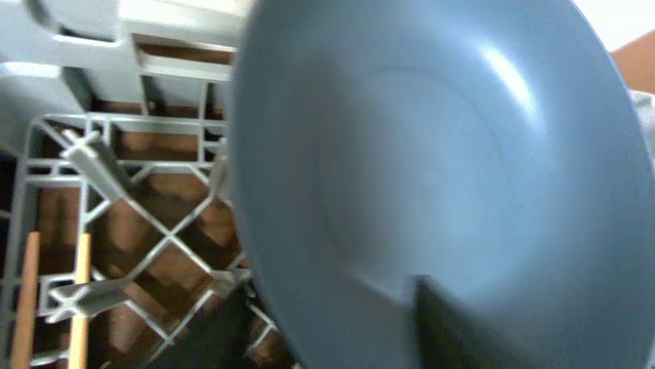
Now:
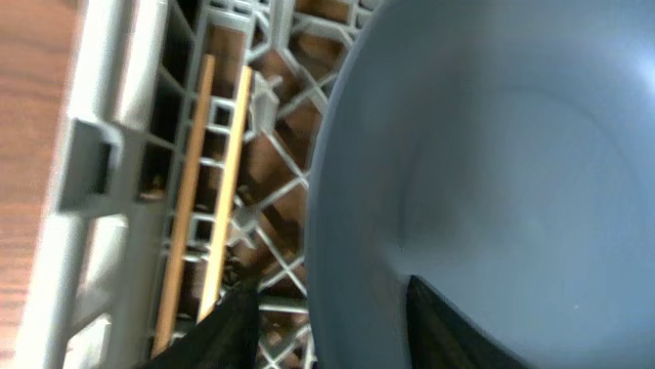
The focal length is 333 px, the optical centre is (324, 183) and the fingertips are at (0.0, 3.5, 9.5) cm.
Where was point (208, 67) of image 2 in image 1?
[33, 243]
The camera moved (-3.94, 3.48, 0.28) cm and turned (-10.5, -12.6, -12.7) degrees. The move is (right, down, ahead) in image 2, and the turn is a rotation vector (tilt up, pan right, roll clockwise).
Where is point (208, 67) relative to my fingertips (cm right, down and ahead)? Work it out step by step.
In image 1: (33, 243)
Lens distortion: small
With the camera's turn undone = (33, 243) rotated by (10.5, 12.6, 12.7) degrees = (144, 129)
Disparity in x = 144 - 208 = -64 px
Pixels from centre = 144 - 324 = -180 px
Depth = (focal length * move right - pixels from centre * move ahead) / disparity = (333 * (-3.94) - (-180) * 0.28) / (-64) = (-1312.02 - (-50.4)) / (-64) = -1261.62 / (-64) = 19.7 cm
Right of the camera = (x - centre x) * depth / focal length = (208 - 324) * 19.7 / 333 = -6.9 cm
Down from the camera = (y - centre y) * depth / focal length = (67 - 183) * 19.7 / 333 = -6.9 cm
Offset = (right, down, depth) - fingertips = (-6.9, -6.9, 19.7) - (0.0, 3.5, 9.5) = (-6.9, -10.4, 10.2) cm
Between the fingers? no
